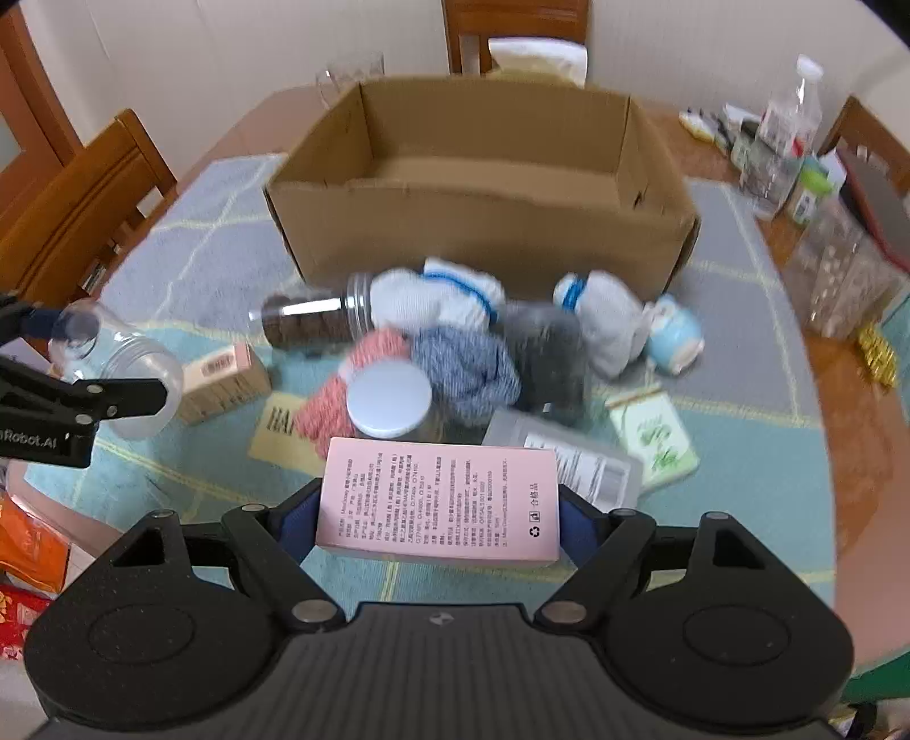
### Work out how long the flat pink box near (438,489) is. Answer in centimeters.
In real life, the flat pink box near (438,489) is about 6.8 centimeters long.

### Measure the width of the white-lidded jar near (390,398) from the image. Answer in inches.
For the white-lidded jar near (390,398), the width is 1.5 inches.

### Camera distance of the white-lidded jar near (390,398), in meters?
The white-lidded jar near (390,398) has a depth from the camera of 0.186 meters.

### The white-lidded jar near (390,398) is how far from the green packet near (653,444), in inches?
The distance from the green packet near (653,444) to the white-lidded jar near (390,398) is 6.5 inches.

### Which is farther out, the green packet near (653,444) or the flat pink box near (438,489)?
Comparing the flat pink box near (438,489) and the green packet near (653,444), the more distant object is the green packet.

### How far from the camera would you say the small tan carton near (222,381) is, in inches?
Relative to the camera, the small tan carton near (222,381) sits at a depth of 10.4 inches.

